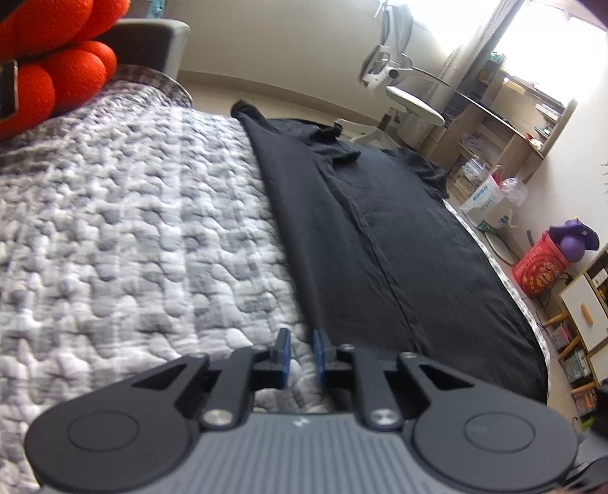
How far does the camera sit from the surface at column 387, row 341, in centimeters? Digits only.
20.1
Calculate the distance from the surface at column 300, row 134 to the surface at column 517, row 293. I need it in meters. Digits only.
0.424
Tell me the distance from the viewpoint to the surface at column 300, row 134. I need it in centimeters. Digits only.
39.7
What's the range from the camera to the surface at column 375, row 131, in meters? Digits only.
1.610
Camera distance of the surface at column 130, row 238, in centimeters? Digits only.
17.4
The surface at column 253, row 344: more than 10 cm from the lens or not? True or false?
True.
